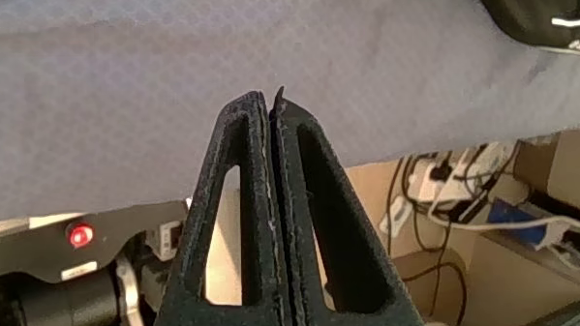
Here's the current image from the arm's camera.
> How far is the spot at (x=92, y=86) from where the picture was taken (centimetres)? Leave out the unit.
27.0
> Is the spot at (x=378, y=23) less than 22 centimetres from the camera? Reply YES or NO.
NO.
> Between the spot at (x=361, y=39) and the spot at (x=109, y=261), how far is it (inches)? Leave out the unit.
17.7
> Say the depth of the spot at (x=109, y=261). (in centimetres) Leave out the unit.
69.6
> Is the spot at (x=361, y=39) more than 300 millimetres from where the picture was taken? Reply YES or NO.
YES.
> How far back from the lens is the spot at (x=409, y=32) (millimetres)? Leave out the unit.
388
